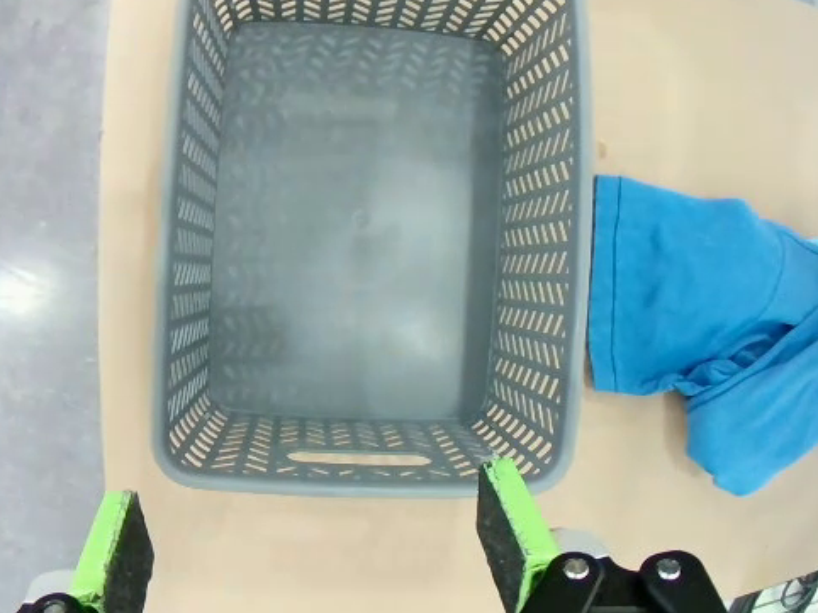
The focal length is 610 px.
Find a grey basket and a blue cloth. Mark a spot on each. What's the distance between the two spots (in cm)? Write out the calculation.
Grey basket: at (379, 228), depth ≈ 42.1 cm
Blue cloth: at (725, 309), depth ≈ 39.7 cm
Difference across the image ≈ 27.3 cm
Depth difference = 42.1 − 39.7 = 2.4 cm
Straight-line distance = √(difference across the image² + depth difference²) = √(27.3² + 2.4²) = 27.4 cm
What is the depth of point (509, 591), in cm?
10.9
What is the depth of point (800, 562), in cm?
46.3
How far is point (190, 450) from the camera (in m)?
0.329
